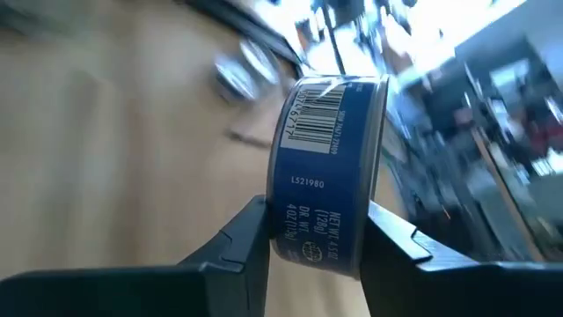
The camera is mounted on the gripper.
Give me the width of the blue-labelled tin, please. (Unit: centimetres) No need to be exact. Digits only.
3
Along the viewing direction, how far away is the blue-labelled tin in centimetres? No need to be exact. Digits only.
8
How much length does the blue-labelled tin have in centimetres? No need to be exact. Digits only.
7
